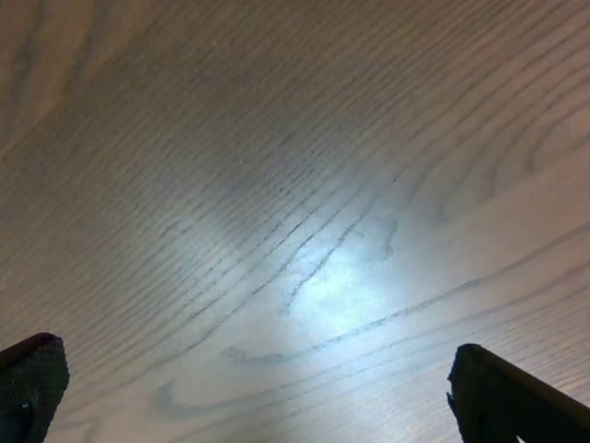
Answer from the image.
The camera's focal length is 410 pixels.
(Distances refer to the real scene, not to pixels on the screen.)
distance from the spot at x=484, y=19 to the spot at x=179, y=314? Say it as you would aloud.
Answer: Nine inches.
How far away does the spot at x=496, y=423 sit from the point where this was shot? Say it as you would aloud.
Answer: Three inches.
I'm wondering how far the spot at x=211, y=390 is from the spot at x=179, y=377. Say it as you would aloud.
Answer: One inch.
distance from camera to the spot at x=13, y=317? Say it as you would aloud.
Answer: Ten inches.
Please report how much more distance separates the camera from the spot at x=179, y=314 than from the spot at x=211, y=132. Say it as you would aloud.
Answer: Two inches.
